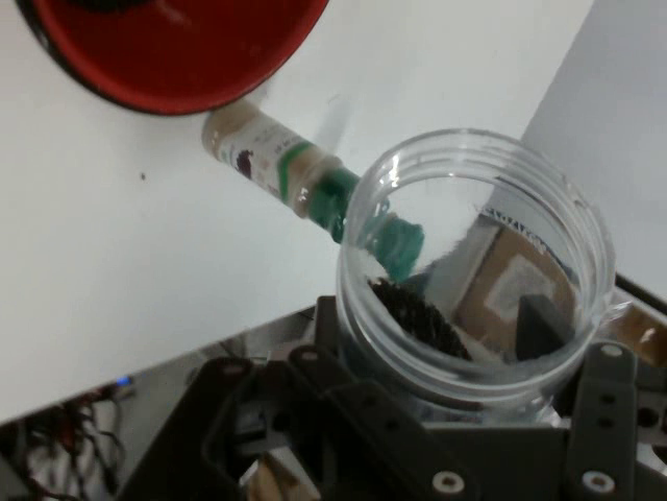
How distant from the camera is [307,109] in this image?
41.8cm

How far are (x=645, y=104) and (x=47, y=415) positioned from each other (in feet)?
3.035

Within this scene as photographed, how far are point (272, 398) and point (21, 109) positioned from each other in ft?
0.638

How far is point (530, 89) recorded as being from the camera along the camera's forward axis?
0.741 m

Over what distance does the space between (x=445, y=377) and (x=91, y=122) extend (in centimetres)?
22.2

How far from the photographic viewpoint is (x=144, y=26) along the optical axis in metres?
0.262

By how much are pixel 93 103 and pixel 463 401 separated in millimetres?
224

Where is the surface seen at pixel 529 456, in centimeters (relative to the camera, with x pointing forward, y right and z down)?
(10.9, 3.3, 3.5)

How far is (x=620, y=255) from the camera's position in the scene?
3.509ft

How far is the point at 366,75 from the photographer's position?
45.1 centimetres

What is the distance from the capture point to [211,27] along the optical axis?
274 mm

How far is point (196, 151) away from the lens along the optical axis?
0.358 meters

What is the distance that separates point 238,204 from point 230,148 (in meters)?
0.075

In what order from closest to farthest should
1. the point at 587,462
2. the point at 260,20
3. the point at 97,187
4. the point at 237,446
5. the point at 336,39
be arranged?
the point at 587,462 → the point at 237,446 → the point at 260,20 → the point at 97,187 → the point at 336,39

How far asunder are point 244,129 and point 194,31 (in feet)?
0.252

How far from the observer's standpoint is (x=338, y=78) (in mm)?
427

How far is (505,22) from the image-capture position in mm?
586

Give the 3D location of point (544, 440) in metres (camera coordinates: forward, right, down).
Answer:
(0.114, 0.038, 0.034)

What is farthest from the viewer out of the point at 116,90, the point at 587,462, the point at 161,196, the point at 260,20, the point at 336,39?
the point at 336,39

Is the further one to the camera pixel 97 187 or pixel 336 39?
pixel 336 39

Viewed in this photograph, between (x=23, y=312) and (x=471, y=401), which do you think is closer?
(x=471, y=401)

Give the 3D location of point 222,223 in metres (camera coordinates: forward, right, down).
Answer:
(0.415, -0.074, -0.017)

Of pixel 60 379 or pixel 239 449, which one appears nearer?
pixel 239 449
